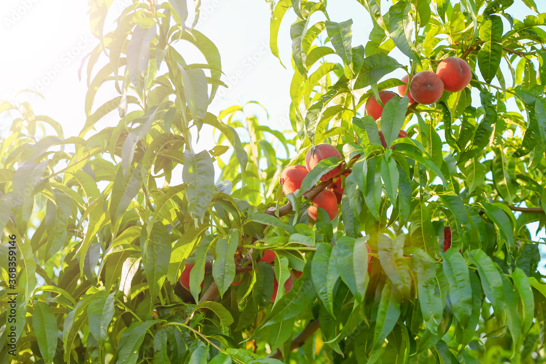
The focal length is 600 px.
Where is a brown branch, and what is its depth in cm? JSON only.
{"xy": [306, 195], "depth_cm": 119.4}
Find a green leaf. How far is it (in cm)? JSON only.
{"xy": [427, 288], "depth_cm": 92.9}
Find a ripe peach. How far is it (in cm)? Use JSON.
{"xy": [454, 73], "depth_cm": 122.1}
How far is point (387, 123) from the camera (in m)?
1.047
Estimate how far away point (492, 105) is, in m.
1.230
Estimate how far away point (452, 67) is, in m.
1.219
